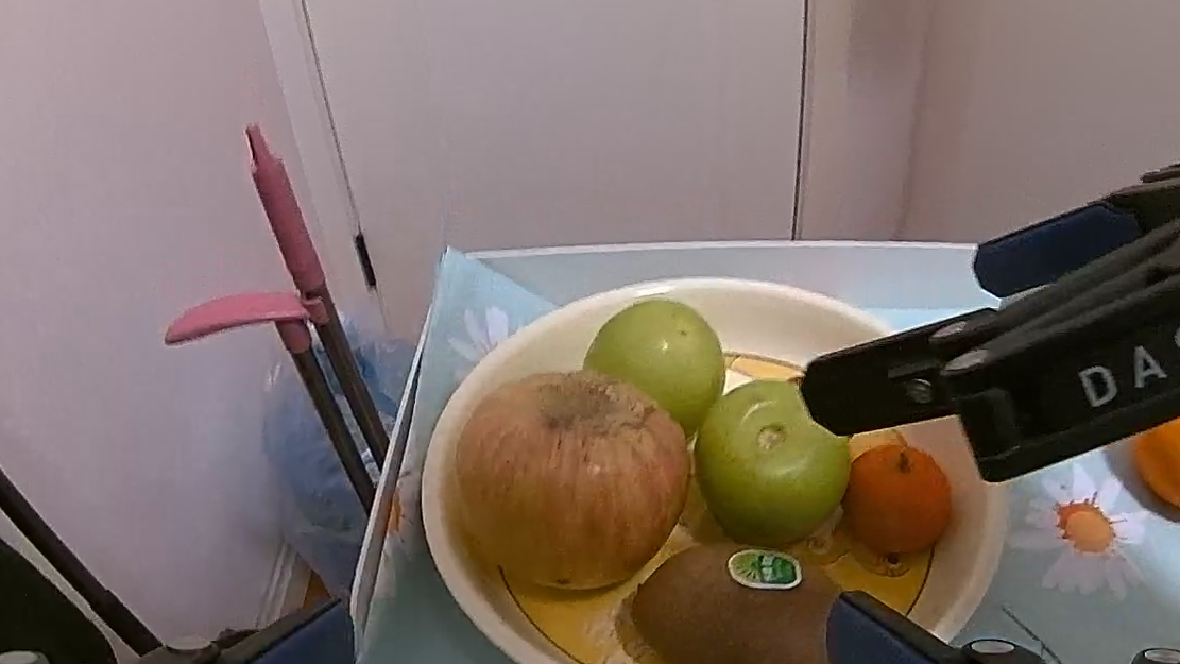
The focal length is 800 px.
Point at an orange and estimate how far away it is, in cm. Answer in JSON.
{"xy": [896, 501], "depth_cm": 24.7}
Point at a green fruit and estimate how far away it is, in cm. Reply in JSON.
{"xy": [772, 473], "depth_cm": 24.2}
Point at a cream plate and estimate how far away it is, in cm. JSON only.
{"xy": [767, 324], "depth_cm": 33.1}
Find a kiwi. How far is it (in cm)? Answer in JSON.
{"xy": [744, 635], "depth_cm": 20.8}
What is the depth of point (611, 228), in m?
1.321
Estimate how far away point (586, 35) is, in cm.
107.7
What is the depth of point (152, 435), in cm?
81.4
